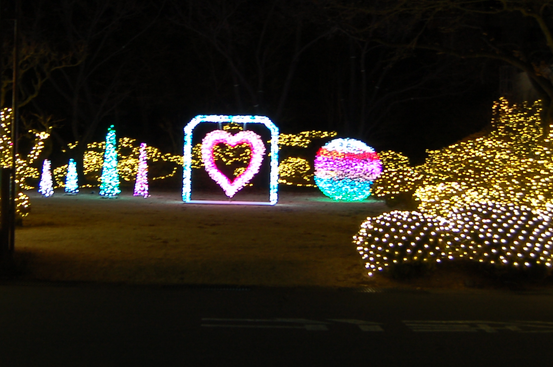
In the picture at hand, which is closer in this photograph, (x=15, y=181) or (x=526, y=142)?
(x=15, y=181)

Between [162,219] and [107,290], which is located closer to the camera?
[107,290]

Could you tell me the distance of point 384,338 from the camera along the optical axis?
792 centimetres

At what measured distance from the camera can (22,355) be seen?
6786 mm

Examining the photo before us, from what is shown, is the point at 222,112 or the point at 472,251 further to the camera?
the point at 222,112

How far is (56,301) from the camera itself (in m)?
9.28

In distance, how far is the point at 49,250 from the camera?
1291cm

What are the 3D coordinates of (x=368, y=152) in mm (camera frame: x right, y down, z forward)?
(2597, -882, 25361)

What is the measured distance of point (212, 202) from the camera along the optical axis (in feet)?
76.6

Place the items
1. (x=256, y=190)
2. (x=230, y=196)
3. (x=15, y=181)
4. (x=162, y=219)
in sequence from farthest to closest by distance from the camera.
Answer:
(x=256, y=190)
(x=230, y=196)
(x=162, y=219)
(x=15, y=181)

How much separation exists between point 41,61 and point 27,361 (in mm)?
25460

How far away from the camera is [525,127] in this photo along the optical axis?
2123 cm

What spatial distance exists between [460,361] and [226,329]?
83.2 inches

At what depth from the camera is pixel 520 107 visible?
84.8 ft

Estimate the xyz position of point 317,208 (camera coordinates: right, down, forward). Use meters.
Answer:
(1.01, 0.60, 22.04)

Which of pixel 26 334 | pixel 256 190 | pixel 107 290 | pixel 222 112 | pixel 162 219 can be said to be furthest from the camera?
pixel 222 112

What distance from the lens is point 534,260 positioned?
1137 cm

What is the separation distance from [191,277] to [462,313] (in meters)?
3.52

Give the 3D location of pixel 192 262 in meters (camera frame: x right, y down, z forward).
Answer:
(-1.17, 1.08, 12.26)

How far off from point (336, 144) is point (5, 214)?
14.9 m

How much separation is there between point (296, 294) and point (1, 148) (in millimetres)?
5346

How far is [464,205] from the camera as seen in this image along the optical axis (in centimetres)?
1296

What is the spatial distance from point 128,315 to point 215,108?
25.7m
